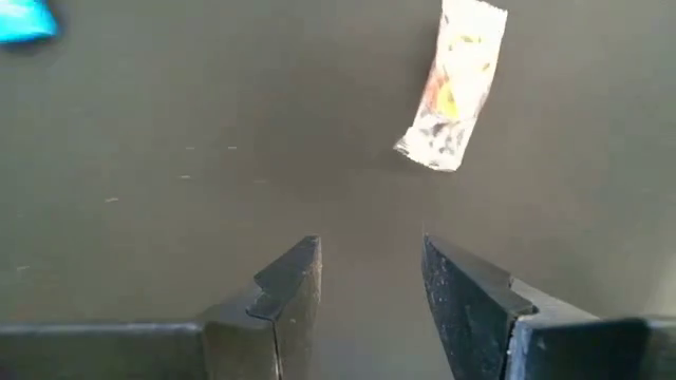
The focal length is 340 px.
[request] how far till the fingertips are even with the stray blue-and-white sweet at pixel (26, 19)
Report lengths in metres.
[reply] 0.049 m
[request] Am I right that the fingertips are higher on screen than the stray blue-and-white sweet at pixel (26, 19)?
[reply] no
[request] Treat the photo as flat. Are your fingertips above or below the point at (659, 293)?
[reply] above
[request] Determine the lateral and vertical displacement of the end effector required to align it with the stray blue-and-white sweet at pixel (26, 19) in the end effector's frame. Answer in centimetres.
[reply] left 13.3 cm, then up 7.1 cm
